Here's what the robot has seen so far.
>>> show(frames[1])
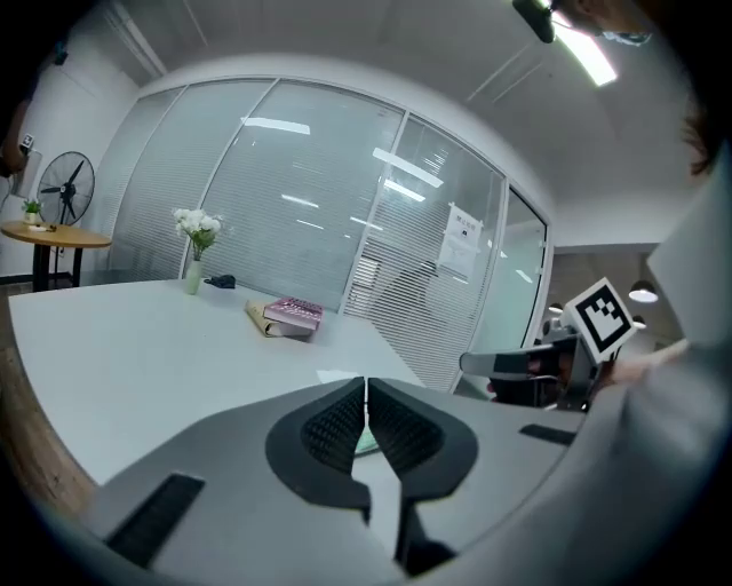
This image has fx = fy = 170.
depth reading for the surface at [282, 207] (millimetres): 918
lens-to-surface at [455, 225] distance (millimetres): 1156
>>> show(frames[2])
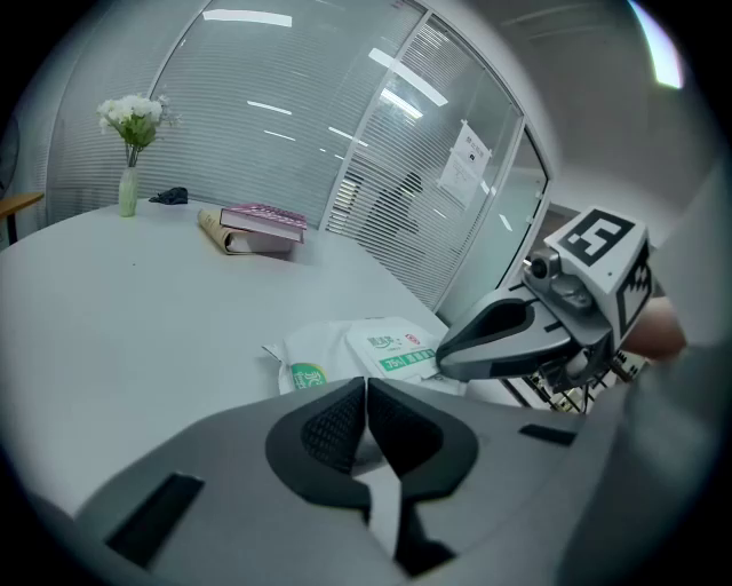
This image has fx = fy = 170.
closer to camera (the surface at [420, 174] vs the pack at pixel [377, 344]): pack at pixel [377, 344]
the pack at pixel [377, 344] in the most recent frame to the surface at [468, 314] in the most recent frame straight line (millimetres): 96
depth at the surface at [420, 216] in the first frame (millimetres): 1093
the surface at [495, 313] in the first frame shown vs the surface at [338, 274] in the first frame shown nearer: surface at [338, 274] in the first frame shown
